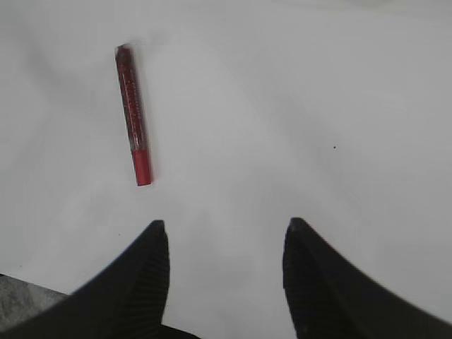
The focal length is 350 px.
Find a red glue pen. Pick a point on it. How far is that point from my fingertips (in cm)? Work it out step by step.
Where the fingertips would meet: at (224, 228), depth ≈ 12.1 cm
Red glue pen: at (133, 114), depth ≈ 31.4 cm
Ahead = object depth - fingertip depth = 31.4 - 12.1 = 19.3 cm
Right of the fingertips ≈ -8.4 cm
Down from the fingertips ≈ -6.3 cm
Straight-line distance = √(ahead² + right² + down²) = √(19.3² + (-8.4)² + (-6.3)²) = 22.0 cm
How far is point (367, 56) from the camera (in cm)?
28.5
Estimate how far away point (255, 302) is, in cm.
31.2
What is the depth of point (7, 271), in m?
0.365
